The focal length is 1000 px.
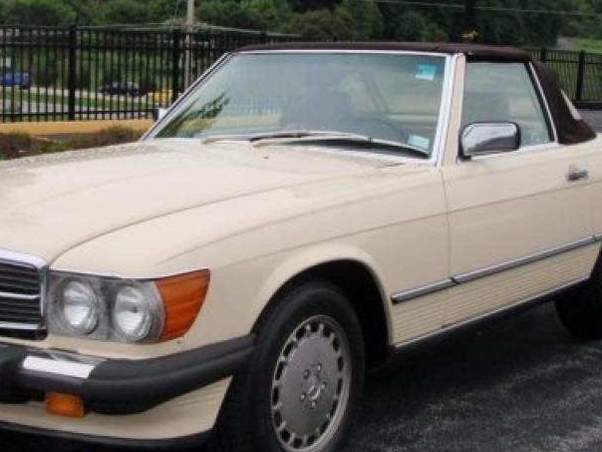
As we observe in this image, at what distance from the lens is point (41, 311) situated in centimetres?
304

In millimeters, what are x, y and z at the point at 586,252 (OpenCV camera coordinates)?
(1467, 137, 5277)

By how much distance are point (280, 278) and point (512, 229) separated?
1.62m

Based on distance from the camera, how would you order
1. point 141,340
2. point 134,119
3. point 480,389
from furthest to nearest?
point 134,119, point 480,389, point 141,340

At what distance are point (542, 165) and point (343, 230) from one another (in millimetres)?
1660

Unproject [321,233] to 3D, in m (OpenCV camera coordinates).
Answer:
(0.07, 0.03, 3.52)

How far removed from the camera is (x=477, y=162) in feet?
14.7

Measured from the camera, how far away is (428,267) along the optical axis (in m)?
4.05

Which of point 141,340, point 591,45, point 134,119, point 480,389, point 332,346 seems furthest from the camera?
point 591,45

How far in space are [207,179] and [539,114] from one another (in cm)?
223

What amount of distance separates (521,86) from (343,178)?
172cm

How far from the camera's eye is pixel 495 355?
548 cm

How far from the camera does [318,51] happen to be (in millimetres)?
4914

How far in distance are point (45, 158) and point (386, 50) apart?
1671 millimetres

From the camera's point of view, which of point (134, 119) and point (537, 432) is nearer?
point (537, 432)

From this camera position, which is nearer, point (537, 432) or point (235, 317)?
point (235, 317)

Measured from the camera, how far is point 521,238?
15.3ft

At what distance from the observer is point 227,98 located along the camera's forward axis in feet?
16.4

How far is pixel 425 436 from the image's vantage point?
4208mm

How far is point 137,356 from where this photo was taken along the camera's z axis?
9.83ft

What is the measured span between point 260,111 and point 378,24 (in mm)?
50413

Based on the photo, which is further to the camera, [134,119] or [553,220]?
[134,119]

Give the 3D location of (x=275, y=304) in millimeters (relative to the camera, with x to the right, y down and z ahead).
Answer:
(-87, 267, 3411)
